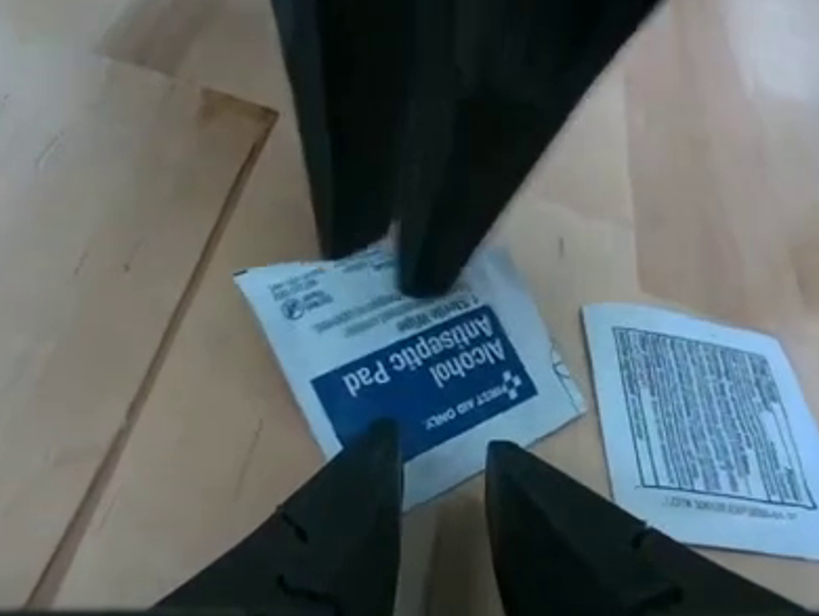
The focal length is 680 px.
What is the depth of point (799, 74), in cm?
19.4
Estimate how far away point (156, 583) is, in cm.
8.8
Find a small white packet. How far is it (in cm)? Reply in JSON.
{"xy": [444, 364], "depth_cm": 11.5}
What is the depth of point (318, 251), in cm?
12.3
